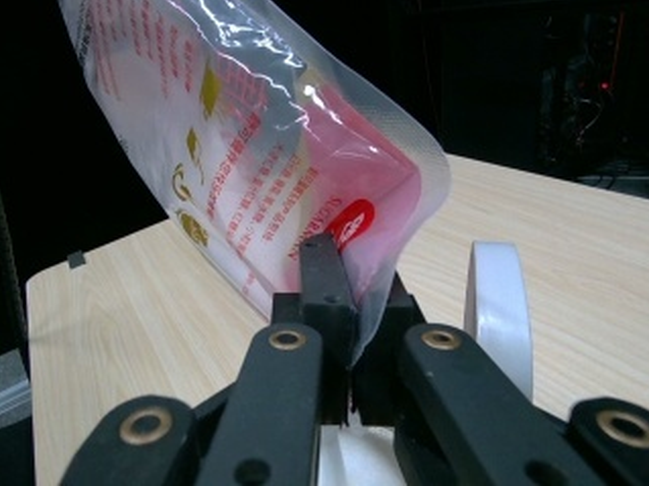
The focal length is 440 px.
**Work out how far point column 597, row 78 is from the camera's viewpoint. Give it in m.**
Around 1.760 metres.

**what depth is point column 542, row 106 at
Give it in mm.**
Roughly 1523 millimetres from the viewpoint.

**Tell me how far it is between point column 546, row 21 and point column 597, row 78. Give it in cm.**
I'd say 51.9 centimetres.

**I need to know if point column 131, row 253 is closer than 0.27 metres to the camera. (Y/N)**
N.

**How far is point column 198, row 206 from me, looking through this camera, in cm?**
Around 15.9 centimetres.

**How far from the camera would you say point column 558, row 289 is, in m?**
I'd estimate 0.379 metres.

